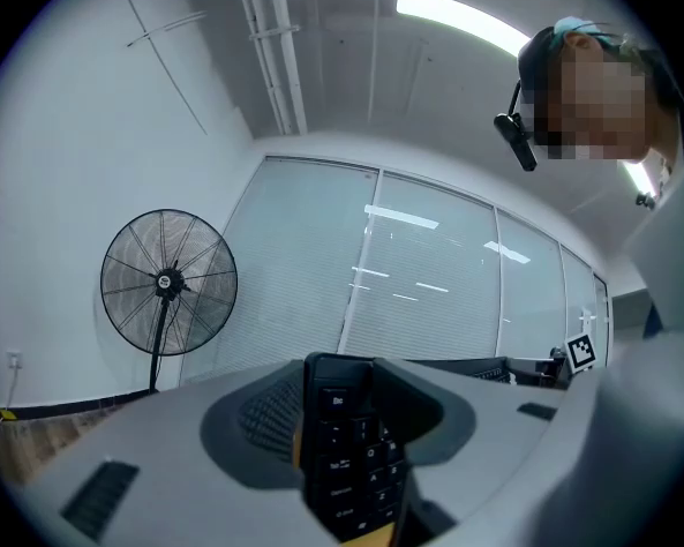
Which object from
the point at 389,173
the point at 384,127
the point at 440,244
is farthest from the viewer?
the point at 384,127

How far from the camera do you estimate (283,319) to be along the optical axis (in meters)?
1.00

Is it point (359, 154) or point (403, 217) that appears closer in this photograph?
point (403, 217)

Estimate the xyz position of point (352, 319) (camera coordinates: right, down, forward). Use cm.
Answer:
(6.2, 26.9, 100.4)

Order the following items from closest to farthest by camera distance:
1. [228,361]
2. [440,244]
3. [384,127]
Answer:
[228,361] → [440,244] → [384,127]

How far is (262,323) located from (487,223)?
1.84 metres

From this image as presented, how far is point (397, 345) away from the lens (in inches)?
37.80

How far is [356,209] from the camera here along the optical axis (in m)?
1.19

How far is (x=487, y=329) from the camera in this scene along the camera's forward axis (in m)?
0.96

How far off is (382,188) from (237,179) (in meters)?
1.22

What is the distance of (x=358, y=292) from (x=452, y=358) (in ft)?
2.43

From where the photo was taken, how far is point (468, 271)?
3.499ft

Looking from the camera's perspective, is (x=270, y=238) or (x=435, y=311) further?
(x=270, y=238)

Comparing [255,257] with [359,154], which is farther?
[359,154]

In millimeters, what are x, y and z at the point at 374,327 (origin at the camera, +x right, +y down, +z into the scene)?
(191, 316, 991)

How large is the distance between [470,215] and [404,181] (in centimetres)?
59.3

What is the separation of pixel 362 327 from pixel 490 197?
5.205ft

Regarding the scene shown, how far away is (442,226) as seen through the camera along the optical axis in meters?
1.16

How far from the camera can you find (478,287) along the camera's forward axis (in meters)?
1.04

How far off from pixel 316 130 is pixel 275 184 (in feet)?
2.45

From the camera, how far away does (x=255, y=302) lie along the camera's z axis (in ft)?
3.36

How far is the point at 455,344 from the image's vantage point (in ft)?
3.11

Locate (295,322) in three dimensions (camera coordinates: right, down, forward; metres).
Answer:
(-0.276, 0.294, 0.997)
